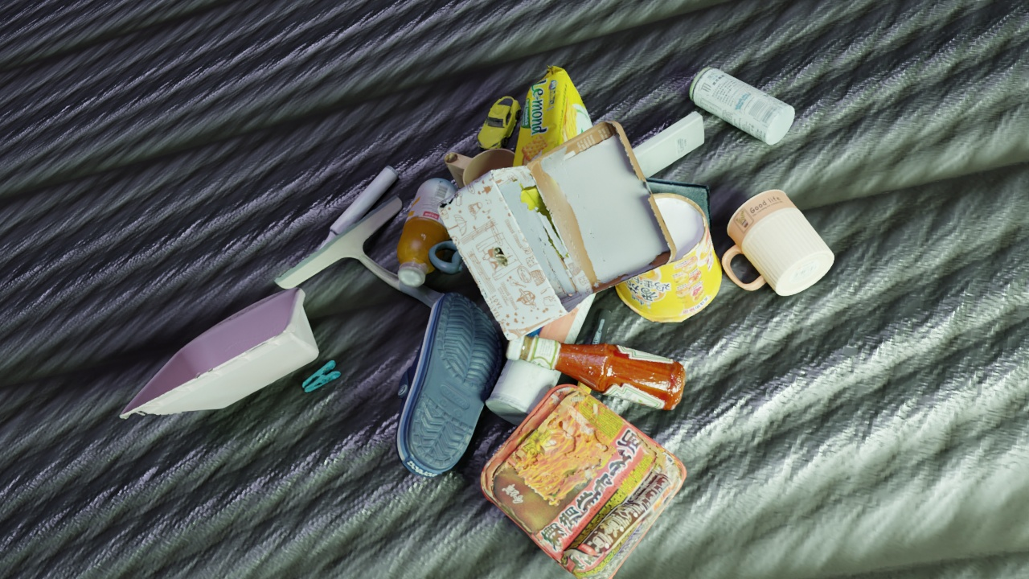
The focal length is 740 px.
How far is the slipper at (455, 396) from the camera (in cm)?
91.9
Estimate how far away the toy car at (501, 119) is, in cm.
118.2
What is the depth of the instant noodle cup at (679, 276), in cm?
92.3
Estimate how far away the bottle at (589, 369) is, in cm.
85.6
